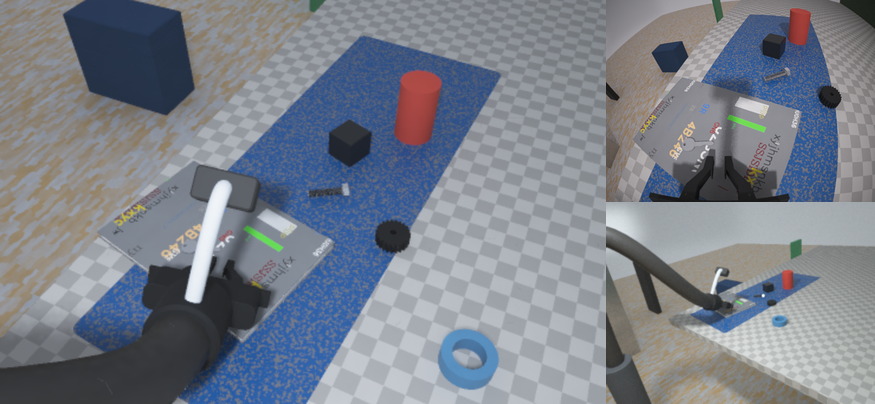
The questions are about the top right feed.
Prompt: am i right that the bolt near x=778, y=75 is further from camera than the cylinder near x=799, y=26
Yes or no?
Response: no

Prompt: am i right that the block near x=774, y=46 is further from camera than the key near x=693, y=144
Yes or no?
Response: yes

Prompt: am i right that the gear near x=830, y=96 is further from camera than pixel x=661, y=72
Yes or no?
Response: no

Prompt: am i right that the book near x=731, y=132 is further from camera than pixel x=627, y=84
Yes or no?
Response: no

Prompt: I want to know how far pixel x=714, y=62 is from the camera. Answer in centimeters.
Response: I'd say 29.3 centimeters.

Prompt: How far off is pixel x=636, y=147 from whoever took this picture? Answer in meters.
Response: Depth: 0.179 meters.

